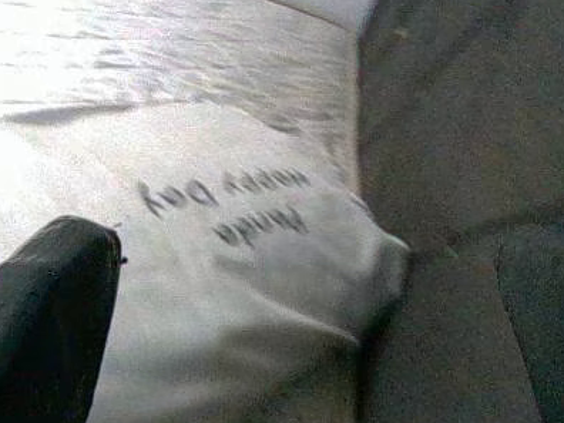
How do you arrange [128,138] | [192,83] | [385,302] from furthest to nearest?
[192,83] > [385,302] > [128,138]

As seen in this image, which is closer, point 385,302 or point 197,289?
point 197,289

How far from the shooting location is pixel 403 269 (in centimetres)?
53.3

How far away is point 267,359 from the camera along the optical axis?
1.325ft

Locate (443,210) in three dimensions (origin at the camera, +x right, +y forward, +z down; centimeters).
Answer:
(13.5, 49.1, -0.1)

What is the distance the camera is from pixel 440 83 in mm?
614

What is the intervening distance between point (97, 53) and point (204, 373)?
2.158ft

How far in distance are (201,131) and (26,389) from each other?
466 millimetres

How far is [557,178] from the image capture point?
0.345m

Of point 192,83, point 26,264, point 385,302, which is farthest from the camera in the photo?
point 192,83

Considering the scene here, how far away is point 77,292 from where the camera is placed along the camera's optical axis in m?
0.079

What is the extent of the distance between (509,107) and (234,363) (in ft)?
0.903

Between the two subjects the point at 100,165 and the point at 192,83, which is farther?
the point at 192,83

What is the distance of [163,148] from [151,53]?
1.714 feet

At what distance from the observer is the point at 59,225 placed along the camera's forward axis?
90 millimetres

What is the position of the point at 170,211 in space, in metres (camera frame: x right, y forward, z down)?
(-0.077, 0.401, 0.000)

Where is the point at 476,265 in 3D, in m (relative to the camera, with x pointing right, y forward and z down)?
(0.132, 0.400, 0.037)

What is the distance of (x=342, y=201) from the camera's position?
510 millimetres

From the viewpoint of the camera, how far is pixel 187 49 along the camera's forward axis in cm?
98.3

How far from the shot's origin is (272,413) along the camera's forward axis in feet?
1.625

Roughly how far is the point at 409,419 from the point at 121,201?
0.825 ft

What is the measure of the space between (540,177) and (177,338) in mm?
244
